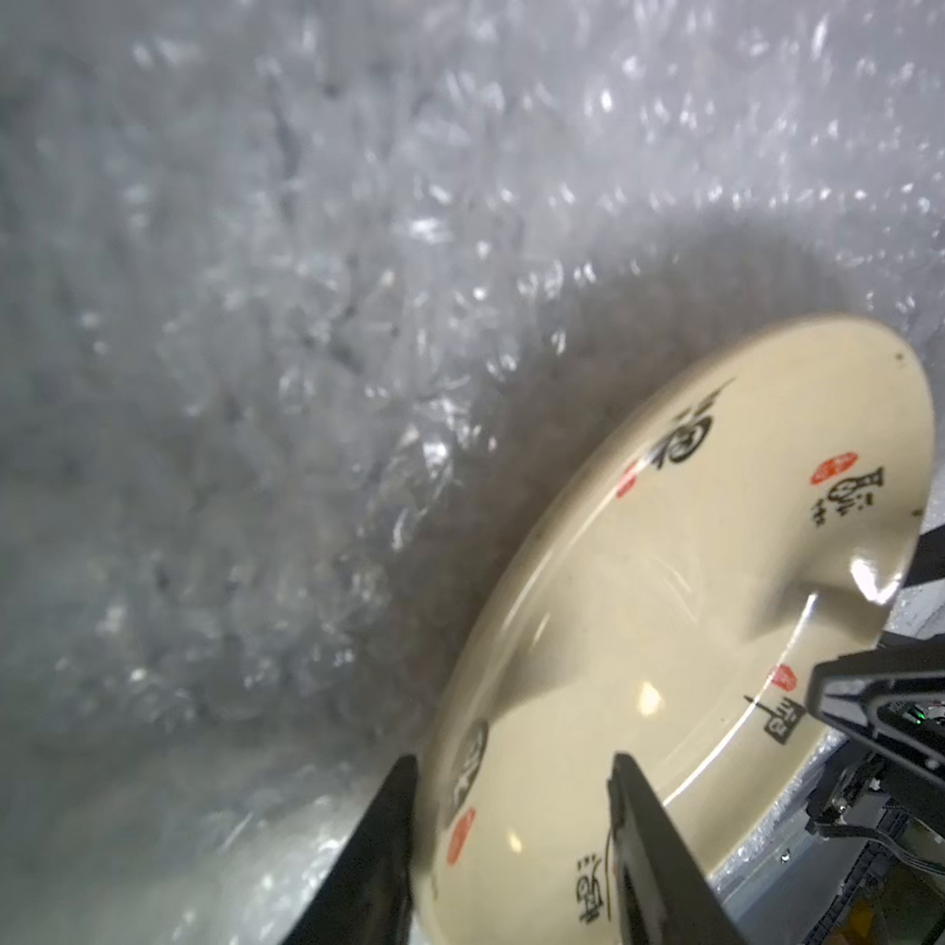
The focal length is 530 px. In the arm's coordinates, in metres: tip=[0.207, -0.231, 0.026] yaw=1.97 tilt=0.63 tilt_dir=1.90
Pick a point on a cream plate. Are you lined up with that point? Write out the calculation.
Cream plate: pixel (713, 562)
Going straight down, the gripper lands at: (492, 762)
Error right in the picture ≈ 0.062 m
Error up in the picture ≈ 0.016 m
Picture right, in the arm's axes = (cos(yaw), sin(yaw)) = (cos(1.97), sin(1.97)) = (-0.389, 0.921)
Picture up, in the arm's axes = (-sin(yaw), cos(yaw)) = (-0.921, -0.389)
Move = error right × picture right + error up × picture up = 0.062 × (-0.389, 0.921) + 0.016 × (-0.921, -0.389) = (-0.039, 0.051) m
New position = tip + move = (0.207, -0.231) + (-0.039, 0.051) = (0.168, -0.180) m
Distance to move = √((-0.039)² + 0.051²) = 0.064 m
Lined up (within 0.02 m)? 0.064 ≥ 0.02, so no
